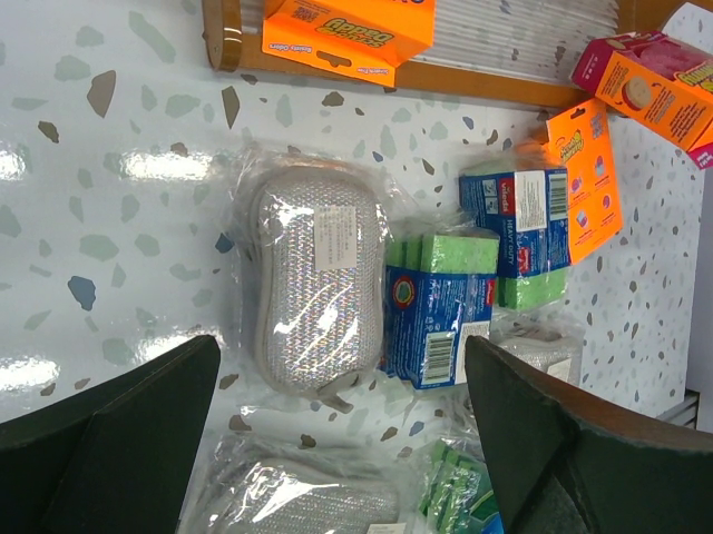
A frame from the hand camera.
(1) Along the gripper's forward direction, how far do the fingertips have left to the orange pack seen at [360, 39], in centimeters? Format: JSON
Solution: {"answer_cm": 22.1}
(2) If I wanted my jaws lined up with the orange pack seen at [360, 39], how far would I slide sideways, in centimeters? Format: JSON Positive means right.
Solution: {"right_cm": 0.8}
